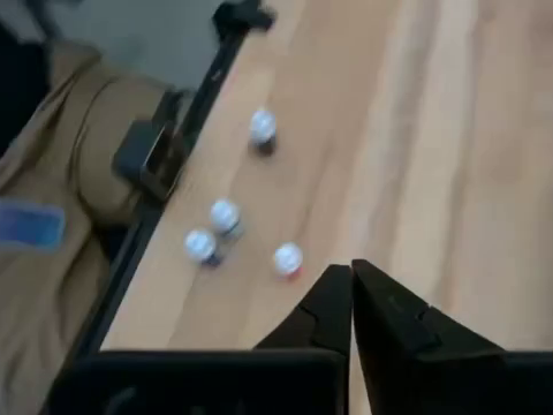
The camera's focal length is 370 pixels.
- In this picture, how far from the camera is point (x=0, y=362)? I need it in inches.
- 18.0 inches.
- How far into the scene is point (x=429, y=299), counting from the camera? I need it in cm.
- Roughly 26.2 centimeters.
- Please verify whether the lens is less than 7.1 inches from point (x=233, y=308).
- Nope
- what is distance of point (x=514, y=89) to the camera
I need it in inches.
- Its depth is about 12.9 inches.
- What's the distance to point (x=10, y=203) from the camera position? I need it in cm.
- 54.0 centimeters or so.
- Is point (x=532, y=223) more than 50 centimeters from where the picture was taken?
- Nope
